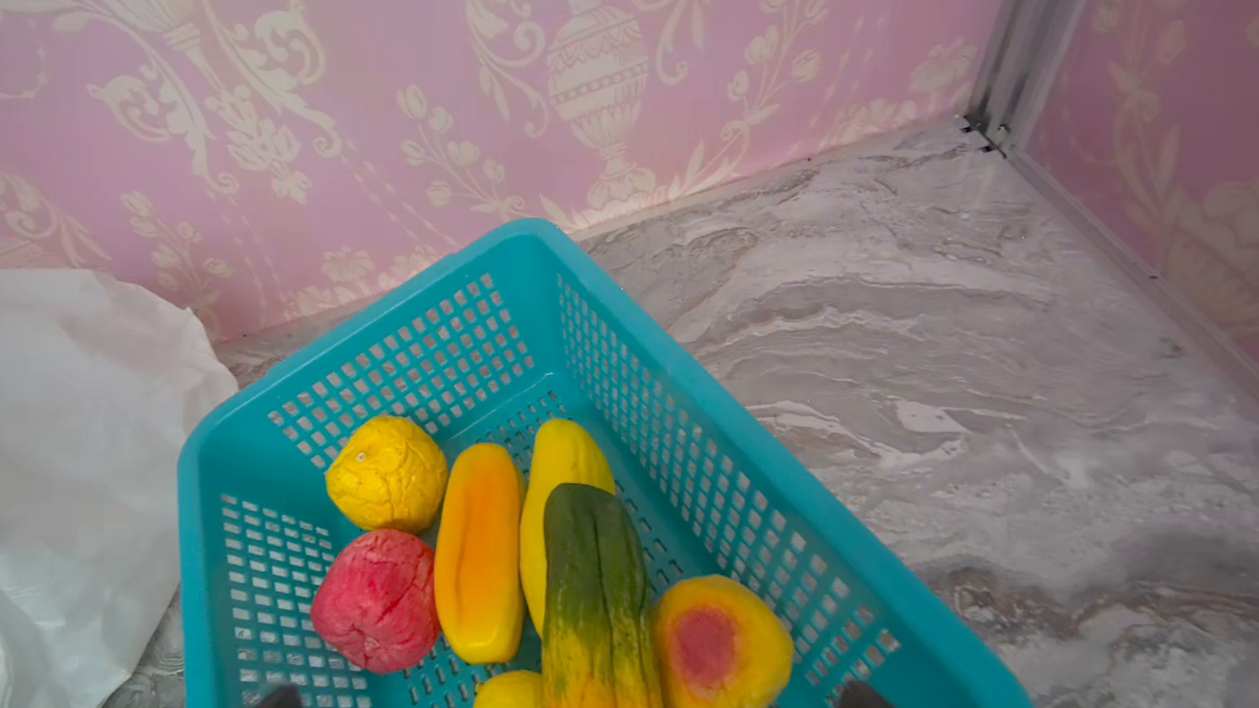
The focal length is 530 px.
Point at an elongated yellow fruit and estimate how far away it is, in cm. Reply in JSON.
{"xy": [479, 604], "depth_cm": 28.6}
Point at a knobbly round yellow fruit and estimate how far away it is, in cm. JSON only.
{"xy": [389, 472], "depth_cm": 33.8}
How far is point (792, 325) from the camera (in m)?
0.387
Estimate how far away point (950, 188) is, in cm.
42.3
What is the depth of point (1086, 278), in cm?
34.8
